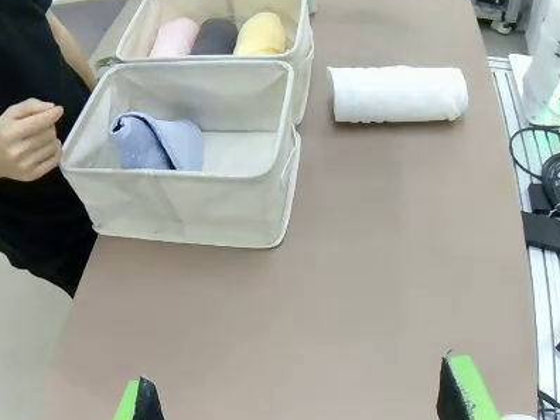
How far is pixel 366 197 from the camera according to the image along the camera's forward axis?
35.5cm

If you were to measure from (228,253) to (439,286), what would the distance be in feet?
0.453

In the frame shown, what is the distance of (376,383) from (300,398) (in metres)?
0.044

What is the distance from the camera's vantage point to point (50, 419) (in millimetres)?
269

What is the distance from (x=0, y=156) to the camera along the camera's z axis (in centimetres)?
26.7

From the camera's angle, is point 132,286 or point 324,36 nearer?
point 132,286

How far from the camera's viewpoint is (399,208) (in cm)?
34.7

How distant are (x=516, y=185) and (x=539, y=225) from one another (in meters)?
0.036

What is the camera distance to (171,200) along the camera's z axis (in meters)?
0.315

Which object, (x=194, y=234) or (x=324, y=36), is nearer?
(x=194, y=234)

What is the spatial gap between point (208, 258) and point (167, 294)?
0.037 m

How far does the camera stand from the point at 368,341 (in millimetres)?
291

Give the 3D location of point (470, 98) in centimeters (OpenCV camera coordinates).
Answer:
(16.1, -9.5, 40.7)

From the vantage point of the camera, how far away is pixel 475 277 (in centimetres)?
31.0

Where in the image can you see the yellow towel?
[262,31]

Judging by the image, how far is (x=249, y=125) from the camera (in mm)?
379

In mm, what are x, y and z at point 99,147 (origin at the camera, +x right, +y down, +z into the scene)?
(-123, -44, 336)
